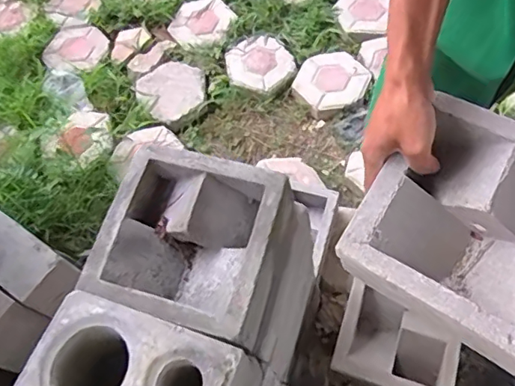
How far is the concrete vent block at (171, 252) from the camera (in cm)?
63.7
